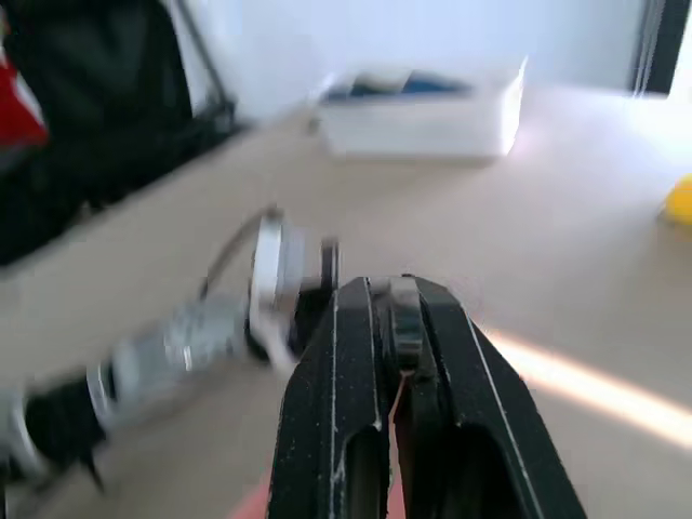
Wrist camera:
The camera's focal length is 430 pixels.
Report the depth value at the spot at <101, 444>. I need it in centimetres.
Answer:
29.2cm, roughly.
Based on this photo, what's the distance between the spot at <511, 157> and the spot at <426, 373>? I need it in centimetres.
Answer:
approx 48.7cm
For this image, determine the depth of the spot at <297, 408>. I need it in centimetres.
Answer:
Roughly 6.2cm from the viewpoint.
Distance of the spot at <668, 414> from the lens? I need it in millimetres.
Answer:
253mm or so.
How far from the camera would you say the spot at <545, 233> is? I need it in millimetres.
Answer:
Looks like 388mm.
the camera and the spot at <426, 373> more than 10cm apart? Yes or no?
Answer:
no
